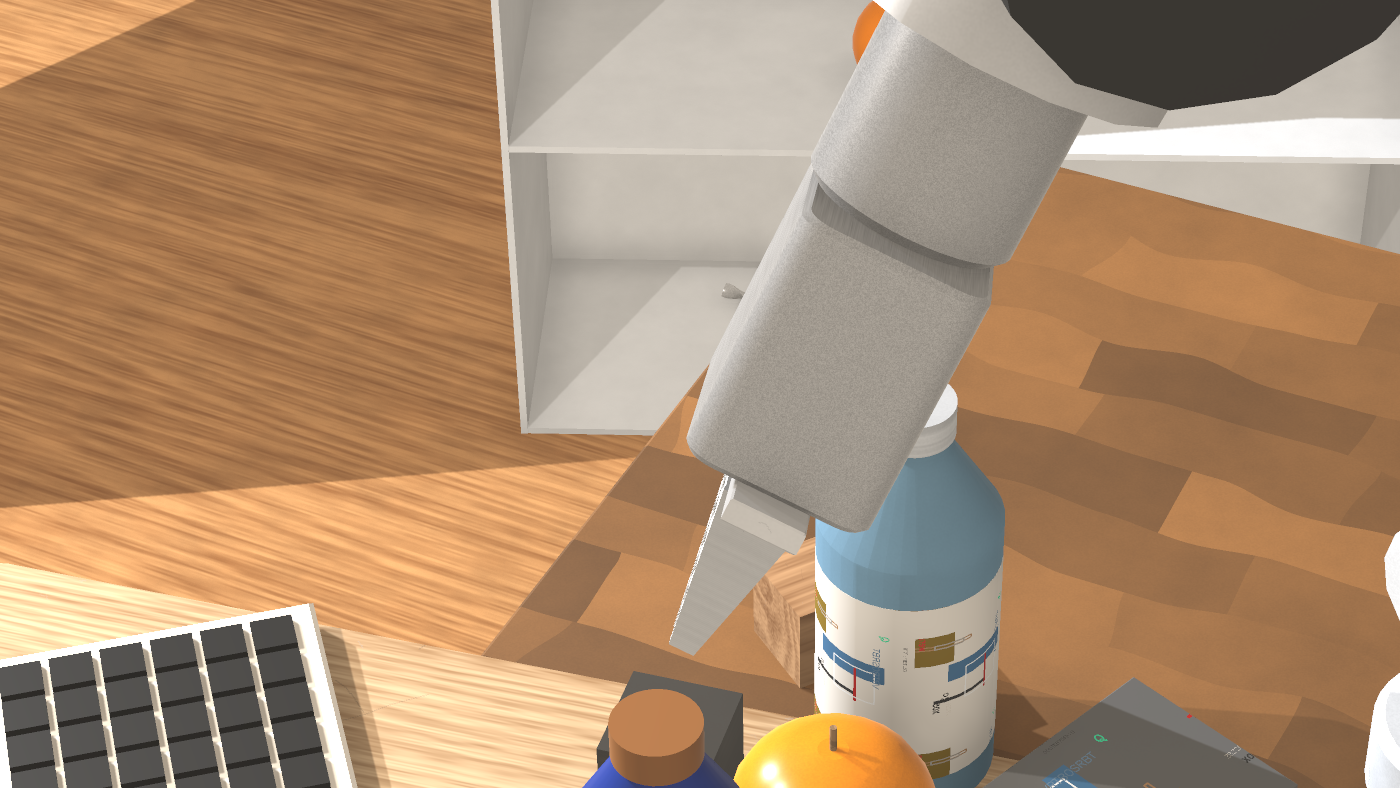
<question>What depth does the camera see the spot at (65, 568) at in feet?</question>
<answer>8.3 ft</answer>
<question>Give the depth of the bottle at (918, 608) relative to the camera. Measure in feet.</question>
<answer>3.7 ft</answer>
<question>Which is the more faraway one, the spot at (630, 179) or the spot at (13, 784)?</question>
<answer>the spot at (630, 179)</answer>
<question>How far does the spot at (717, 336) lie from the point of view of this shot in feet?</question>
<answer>8.9 ft</answer>
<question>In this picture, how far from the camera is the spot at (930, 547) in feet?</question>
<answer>3.7 ft</answer>
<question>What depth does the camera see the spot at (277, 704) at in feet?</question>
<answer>4.0 ft</answer>
